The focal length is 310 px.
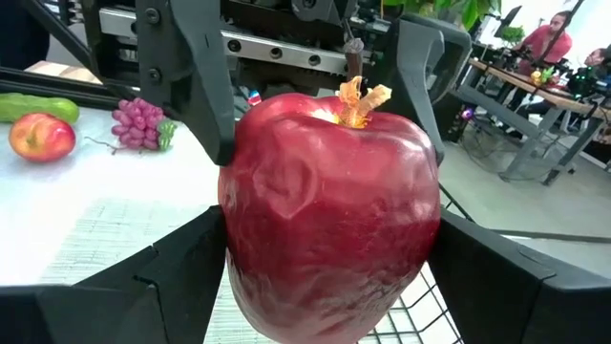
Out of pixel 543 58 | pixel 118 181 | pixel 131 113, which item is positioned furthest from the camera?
pixel 543 58

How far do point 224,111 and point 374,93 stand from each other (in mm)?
43

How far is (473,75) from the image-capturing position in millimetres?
3437

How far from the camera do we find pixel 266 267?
8.0 centimetres

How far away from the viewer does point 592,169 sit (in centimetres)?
394.1

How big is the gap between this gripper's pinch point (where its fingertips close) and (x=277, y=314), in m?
0.036

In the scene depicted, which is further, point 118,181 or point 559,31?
point 559,31

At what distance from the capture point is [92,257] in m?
0.312

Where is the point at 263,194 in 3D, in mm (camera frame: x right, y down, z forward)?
(-10, 6, 77)

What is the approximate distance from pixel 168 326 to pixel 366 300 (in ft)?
0.166

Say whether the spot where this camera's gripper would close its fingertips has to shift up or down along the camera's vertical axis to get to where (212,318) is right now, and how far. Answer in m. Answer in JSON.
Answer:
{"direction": "down", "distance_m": 0.120}

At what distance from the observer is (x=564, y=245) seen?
2.229 m

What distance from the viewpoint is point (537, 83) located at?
2824 mm

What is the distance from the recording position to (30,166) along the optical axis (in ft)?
1.296

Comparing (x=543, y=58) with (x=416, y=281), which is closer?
(x=416, y=281)

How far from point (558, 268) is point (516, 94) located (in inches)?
155.02

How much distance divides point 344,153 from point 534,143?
11.317 ft

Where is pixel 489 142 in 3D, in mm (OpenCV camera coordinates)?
(2047, -315, 3433)

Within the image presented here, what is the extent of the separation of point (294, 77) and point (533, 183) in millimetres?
3663

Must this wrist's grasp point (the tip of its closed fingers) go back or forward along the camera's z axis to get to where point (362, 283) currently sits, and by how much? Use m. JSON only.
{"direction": "back", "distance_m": 0.028}

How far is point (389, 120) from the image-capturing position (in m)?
0.091

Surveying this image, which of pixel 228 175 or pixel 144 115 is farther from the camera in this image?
pixel 144 115

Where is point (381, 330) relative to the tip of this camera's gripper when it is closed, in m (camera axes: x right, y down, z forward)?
(0.072, 0.150, 0.222)

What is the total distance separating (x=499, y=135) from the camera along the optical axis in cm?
334.1

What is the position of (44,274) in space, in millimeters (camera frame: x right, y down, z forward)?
(-240, 96, 286)

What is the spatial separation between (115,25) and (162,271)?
11.7 centimetres

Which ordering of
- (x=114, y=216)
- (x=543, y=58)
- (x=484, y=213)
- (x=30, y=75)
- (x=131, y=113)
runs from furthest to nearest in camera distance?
(x=543, y=58)
(x=484, y=213)
(x=30, y=75)
(x=131, y=113)
(x=114, y=216)
